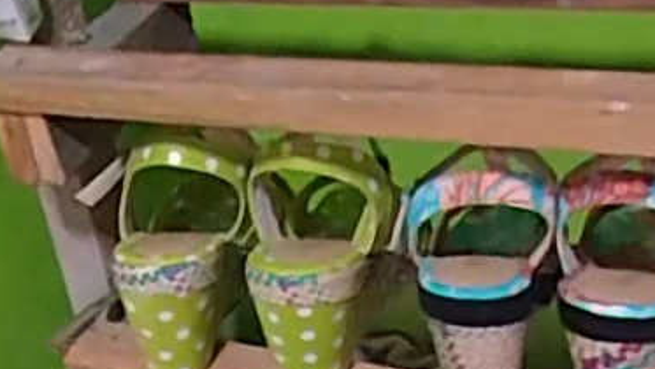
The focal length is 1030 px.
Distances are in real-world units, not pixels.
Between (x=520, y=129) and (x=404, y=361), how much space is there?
0.540m

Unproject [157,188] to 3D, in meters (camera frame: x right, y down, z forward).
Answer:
(-0.116, 0.003, 0.694)

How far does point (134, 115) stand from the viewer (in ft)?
1.746

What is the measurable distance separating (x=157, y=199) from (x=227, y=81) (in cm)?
21.3

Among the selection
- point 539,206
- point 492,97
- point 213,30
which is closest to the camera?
point 492,97

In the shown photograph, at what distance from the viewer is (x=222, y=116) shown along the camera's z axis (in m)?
0.508

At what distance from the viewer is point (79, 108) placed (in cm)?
54.8

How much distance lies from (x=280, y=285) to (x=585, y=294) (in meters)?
0.156

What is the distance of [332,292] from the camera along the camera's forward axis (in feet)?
1.798

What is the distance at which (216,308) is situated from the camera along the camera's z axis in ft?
1.968

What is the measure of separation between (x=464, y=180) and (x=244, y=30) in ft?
1.276

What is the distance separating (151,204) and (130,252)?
0.145 m

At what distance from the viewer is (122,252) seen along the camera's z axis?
0.571 metres

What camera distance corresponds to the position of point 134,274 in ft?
1.850

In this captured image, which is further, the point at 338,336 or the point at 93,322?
the point at 93,322

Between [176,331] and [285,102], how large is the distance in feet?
0.543

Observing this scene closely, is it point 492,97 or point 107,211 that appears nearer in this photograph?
point 492,97

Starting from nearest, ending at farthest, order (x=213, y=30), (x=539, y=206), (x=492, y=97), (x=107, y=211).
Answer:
(x=492, y=97)
(x=539, y=206)
(x=107, y=211)
(x=213, y=30)

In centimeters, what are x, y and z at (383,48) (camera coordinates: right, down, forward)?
(4.6, -11.3, 85.2)

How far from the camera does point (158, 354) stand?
1.951 ft

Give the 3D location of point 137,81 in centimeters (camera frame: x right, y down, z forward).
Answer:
(-9.9, -5.4, 53.2)

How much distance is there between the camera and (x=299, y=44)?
0.868 m
